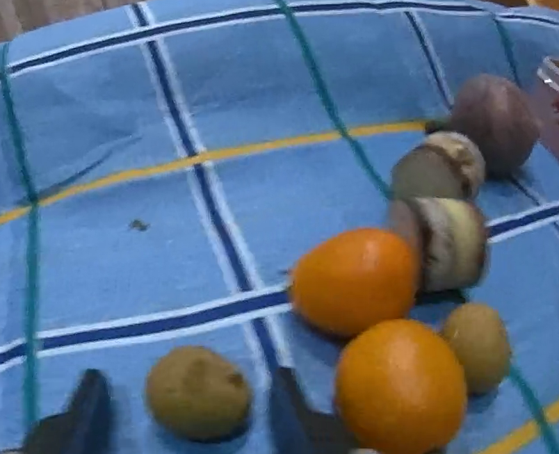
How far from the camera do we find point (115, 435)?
0.106m

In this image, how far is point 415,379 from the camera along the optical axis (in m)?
0.098

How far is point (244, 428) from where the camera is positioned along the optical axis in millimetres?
112

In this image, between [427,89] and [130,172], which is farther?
[427,89]

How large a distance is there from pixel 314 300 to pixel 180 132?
0.113 metres

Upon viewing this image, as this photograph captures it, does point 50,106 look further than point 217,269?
Yes

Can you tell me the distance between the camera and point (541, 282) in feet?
0.514

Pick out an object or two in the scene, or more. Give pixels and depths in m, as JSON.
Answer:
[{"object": "brown kiwi-like fruit", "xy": [199, 393], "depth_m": 0.099}, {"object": "small brown fruit", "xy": [475, 347], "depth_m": 0.113}]

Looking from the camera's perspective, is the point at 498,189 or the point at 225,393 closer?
the point at 225,393

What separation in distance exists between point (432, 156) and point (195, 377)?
0.121 metres

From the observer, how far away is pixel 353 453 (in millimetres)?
79

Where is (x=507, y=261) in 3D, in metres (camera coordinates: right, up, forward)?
(0.099, -0.012, 0.164)

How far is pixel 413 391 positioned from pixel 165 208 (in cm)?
12.5

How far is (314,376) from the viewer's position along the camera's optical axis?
0.127 m

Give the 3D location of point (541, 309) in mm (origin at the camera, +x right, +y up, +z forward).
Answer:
(109, -29, 147)

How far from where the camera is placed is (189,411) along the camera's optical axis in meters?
0.098

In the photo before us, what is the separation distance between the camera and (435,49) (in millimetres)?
237

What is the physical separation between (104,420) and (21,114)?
0.157 metres
